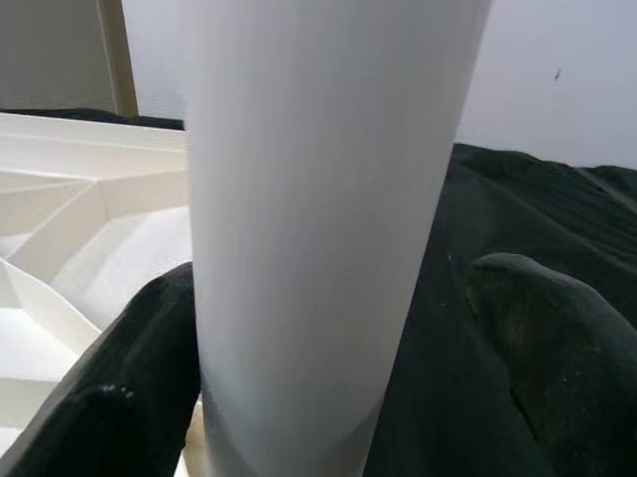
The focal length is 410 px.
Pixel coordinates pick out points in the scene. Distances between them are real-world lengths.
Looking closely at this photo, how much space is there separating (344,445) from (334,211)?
45mm

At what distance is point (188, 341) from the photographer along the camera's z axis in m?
0.068

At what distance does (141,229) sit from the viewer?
26.1 centimetres

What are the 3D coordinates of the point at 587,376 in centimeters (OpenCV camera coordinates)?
(4.2, 2.1, 6.3)

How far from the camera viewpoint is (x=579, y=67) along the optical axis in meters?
0.444

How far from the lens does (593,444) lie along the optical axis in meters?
0.062

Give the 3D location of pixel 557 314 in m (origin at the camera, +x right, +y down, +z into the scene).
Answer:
(0.042, 0.013, 0.071)

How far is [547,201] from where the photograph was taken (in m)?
0.343

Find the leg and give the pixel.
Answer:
(319, 199)

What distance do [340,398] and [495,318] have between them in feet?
0.137

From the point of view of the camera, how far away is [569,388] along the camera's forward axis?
0.215 ft

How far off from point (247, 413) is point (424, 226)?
0.135 feet

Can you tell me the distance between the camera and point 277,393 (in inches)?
2.45

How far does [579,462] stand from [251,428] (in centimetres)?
5.2

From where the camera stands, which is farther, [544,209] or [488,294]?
[544,209]

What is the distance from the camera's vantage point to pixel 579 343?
0.066m

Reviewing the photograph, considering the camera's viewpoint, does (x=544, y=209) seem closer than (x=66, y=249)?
No

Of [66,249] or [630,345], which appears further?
[66,249]
